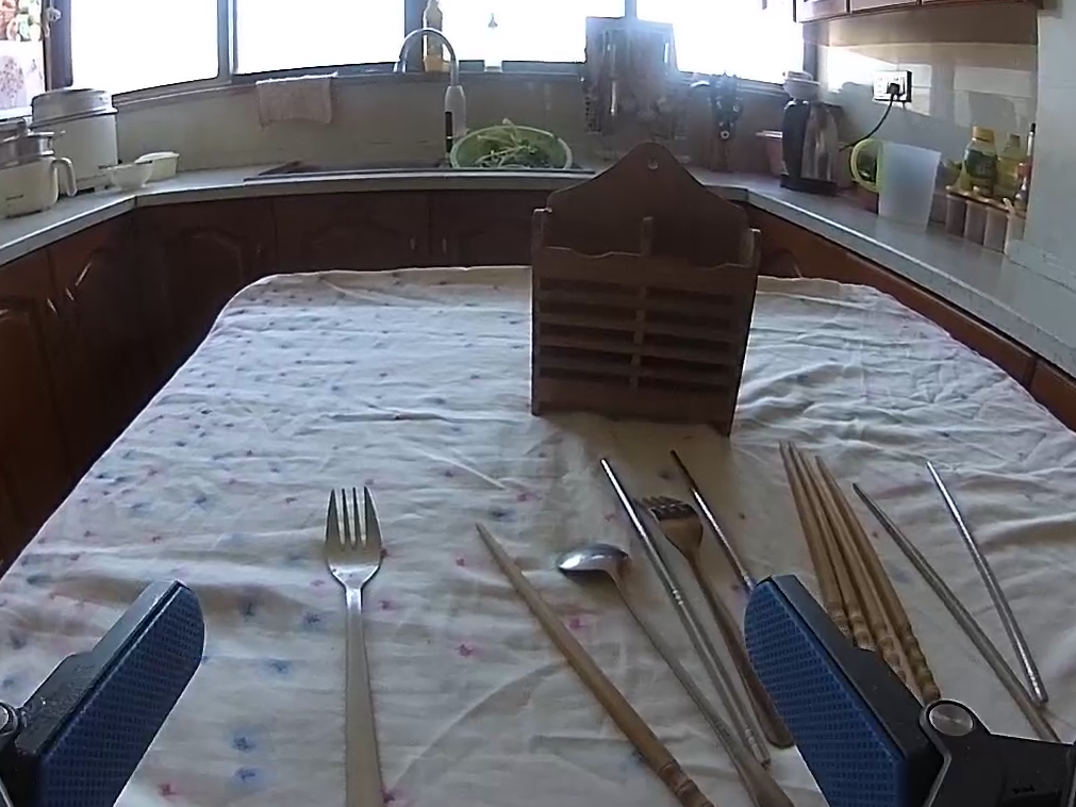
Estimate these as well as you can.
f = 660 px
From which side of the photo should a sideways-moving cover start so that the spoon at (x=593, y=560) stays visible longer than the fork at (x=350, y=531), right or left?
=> Left
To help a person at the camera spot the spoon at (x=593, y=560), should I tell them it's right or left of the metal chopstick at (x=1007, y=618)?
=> Left
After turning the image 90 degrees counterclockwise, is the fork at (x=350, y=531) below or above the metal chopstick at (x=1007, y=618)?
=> Below
